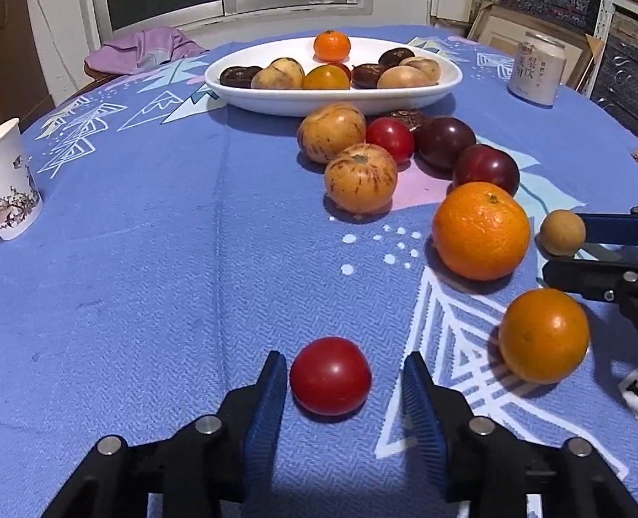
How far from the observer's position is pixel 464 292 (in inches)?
5.82

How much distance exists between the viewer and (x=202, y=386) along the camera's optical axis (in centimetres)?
12.2

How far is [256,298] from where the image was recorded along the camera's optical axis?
15.0 centimetres

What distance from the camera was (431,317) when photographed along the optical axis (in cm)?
14.0

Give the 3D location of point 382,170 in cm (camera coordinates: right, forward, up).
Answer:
(3.2, 16.7, 4.5)

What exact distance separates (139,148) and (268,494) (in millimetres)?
287

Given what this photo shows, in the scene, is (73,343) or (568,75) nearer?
(73,343)

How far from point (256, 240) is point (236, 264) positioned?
18 mm

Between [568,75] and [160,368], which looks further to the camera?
[568,75]

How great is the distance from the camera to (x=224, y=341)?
0.443 ft

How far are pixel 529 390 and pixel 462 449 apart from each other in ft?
0.237

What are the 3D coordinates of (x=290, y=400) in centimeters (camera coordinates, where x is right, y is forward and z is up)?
(-1.1, 11.8, -5.2)

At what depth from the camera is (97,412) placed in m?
0.111

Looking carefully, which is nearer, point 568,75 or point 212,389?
point 212,389

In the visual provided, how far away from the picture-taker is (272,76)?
0.242 m

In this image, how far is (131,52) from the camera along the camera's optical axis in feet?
2.667

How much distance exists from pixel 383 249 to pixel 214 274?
3.32 inches

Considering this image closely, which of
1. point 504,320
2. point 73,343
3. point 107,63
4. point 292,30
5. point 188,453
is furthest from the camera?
point 292,30

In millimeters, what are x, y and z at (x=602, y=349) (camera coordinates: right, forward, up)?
(137, 117, -42)

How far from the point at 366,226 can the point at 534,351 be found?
0.352 ft

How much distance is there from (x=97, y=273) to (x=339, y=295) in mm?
138

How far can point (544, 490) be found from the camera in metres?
0.050

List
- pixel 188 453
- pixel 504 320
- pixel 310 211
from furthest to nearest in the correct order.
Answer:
1. pixel 310 211
2. pixel 504 320
3. pixel 188 453
